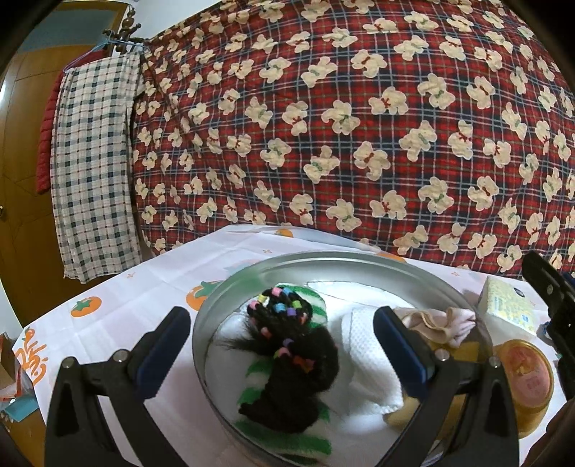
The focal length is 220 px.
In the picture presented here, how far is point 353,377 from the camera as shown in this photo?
14.7 centimetres

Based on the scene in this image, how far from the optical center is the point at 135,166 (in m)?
0.698

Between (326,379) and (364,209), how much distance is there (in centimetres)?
37.0

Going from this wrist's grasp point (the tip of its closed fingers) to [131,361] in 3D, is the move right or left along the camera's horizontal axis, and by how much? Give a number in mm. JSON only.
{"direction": "left", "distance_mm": 55}

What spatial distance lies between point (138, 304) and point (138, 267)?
0.445ft

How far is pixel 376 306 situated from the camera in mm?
263

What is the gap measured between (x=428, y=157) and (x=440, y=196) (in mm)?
79

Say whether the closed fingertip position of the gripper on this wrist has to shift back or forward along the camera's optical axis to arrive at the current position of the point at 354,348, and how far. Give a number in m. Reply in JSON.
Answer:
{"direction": "forward", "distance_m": 0.038}

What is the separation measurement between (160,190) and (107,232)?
0.306m

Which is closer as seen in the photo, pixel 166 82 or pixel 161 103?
pixel 166 82

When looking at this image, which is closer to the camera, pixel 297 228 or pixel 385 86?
pixel 385 86

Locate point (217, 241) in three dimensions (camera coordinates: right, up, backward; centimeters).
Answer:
(-15.2, 1.0, -51.0)

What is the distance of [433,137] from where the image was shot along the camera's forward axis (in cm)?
29.8

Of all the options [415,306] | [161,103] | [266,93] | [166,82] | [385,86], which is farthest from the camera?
[161,103]

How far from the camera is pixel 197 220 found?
0.692 m

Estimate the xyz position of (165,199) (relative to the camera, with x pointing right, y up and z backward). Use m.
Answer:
(-0.429, 0.172, -0.723)

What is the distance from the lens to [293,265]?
0.978 ft

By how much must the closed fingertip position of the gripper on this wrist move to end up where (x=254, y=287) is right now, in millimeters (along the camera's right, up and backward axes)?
(-33, -17, -137)

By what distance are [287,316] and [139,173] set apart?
2.816 ft

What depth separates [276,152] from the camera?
45.9cm

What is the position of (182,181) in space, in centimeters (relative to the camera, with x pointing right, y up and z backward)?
(-33.4, 21.7, -67.2)

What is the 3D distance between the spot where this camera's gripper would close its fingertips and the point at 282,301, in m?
0.038

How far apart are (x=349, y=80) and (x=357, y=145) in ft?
0.454

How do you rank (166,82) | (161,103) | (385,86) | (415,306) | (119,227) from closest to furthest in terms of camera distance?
(415,306) → (385,86) → (166,82) → (161,103) → (119,227)

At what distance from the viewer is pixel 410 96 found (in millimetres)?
285

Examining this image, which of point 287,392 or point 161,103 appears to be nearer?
point 287,392

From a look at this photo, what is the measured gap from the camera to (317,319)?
209mm
